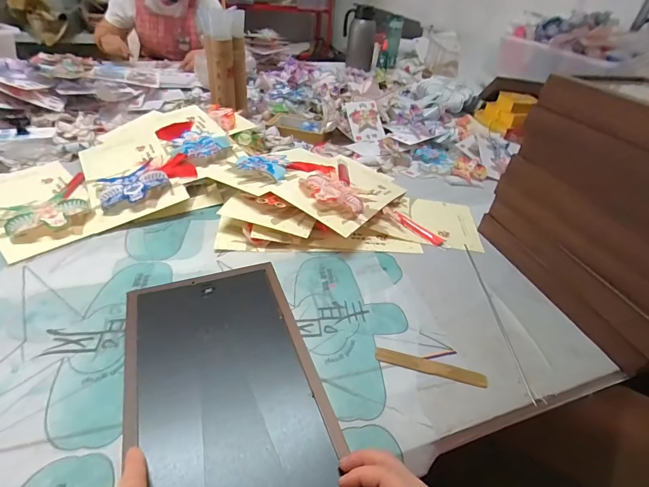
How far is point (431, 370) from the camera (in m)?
0.470
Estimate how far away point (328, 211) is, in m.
0.740
